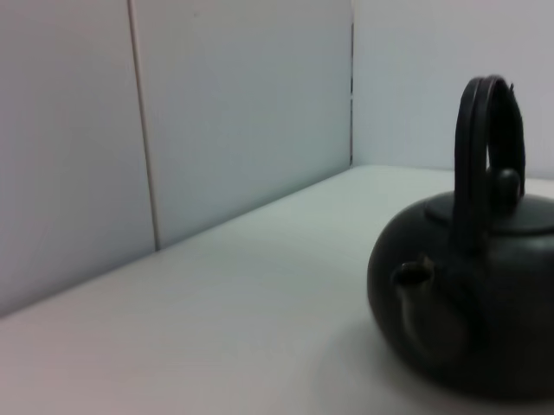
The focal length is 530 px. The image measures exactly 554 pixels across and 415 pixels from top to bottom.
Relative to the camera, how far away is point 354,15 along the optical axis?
2.455 feet

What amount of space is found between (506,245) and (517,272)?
0.044 ft

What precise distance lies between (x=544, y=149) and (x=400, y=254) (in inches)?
19.44

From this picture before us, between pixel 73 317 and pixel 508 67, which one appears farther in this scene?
pixel 508 67

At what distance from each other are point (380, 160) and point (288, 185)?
19.0 centimetres

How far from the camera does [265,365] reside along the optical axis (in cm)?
31.2

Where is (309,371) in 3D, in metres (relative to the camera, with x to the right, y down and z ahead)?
(0.022, 0.093, 0.303)

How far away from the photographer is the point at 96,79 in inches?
16.51

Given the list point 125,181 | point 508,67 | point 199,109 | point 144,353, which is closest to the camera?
point 144,353

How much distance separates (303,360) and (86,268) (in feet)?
0.713

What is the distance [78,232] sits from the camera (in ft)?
1.405

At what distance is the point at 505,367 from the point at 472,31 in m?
0.546

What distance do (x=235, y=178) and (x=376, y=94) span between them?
29.7 cm

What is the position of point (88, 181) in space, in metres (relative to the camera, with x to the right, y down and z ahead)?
(-0.147, -0.022, 0.429)

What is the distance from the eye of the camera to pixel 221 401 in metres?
0.282

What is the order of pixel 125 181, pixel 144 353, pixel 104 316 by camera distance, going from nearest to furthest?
pixel 144 353 → pixel 104 316 → pixel 125 181

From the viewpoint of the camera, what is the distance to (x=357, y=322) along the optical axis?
0.353m

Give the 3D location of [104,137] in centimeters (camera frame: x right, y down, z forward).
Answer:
(-13.6, -5.9, 43.3)

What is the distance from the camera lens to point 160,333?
1.162 feet

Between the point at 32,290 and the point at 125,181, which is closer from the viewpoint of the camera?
the point at 32,290

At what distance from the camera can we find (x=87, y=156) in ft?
1.391

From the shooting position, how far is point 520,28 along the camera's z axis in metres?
0.644

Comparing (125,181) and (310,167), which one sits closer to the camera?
(125,181)
